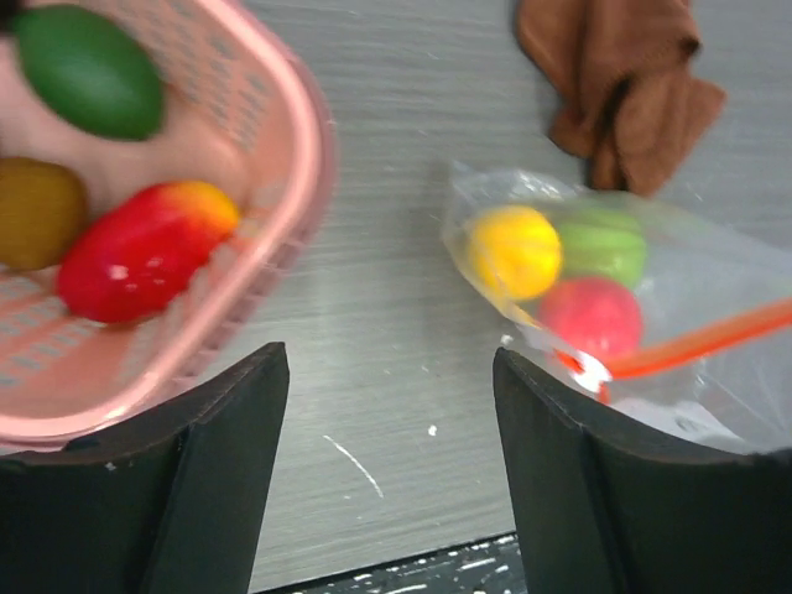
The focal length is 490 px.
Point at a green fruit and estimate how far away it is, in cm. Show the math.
Location: (87, 68)
Endpoints: (56, 111), (122, 31)
Apparent span = √((122 − 56)² + (111 − 31)²) = 104 px
True span ≈ 6.0 cm
Depth = focal length × true span / apparent span = 490 × 6.0 / 104 = 28.3 cm
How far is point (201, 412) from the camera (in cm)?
9.0
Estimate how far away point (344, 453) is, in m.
0.410
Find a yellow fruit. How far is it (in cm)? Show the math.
Location: (515, 244)
Endpoints: (514, 206), (514, 301)
Apparent span = 301 − 206 = 95 px
True span ≈ 7.3 cm
Depth = focal length × true span / apparent span = 490 × 7.3 / 95 = 37.7 cm
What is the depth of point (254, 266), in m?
0.204
